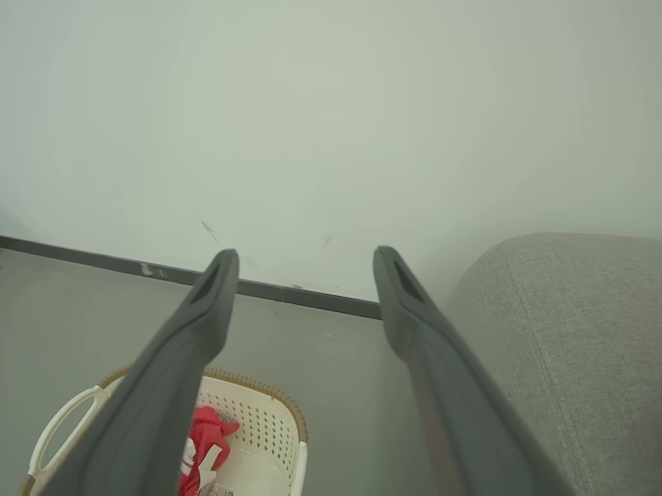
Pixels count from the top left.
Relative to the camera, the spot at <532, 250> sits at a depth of 14.8 inches.
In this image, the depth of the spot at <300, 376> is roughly 24.1 inches.
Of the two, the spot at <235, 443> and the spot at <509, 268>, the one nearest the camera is the spot at <509, 268>.
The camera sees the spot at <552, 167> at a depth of 18.8 inches.
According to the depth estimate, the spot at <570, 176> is 18.9 inches from the camera.
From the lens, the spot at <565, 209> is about 20.0 inches away.
